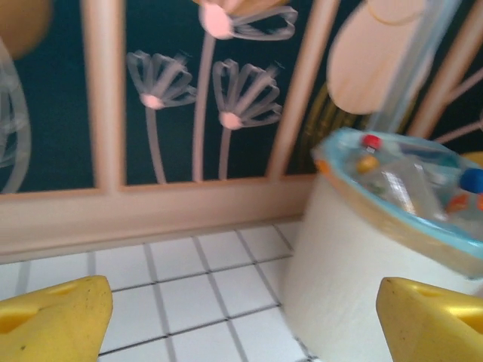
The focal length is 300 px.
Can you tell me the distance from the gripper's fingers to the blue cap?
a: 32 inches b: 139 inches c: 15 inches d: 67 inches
c
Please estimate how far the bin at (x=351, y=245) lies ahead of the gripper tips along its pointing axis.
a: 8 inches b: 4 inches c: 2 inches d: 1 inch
a
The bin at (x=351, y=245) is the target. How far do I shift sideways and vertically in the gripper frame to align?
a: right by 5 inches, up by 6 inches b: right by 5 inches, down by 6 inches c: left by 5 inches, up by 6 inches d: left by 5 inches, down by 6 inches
b
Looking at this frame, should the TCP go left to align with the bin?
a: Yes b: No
b
